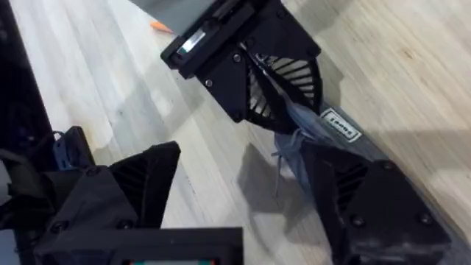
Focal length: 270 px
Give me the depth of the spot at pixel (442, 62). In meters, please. 0.244
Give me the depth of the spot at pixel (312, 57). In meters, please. 0.198
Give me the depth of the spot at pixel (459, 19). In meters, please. 0.241
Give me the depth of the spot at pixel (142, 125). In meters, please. 0.394
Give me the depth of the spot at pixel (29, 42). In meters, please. 0.528
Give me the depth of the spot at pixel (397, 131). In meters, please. 0.257
